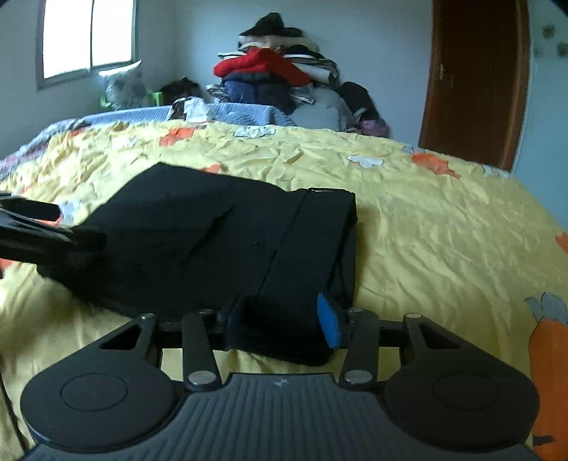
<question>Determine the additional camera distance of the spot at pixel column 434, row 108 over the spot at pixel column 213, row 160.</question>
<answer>about 1.334 m</answer>
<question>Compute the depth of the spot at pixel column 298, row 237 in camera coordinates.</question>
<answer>about 0.198 m</answer>
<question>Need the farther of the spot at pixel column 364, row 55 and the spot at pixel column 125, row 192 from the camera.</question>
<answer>the spot at pixel column 364, row 55</answer>
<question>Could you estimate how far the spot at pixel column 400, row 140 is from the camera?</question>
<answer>about 2.052 m</answer>
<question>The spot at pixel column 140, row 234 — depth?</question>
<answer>about 0.208 m</answer>
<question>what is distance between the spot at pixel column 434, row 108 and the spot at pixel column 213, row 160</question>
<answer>about 2.135 m</answer>
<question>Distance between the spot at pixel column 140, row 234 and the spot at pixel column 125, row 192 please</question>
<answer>about 0.105 m</answer>
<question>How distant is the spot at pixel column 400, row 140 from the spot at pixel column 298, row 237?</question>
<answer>about 2.290 m</answer>
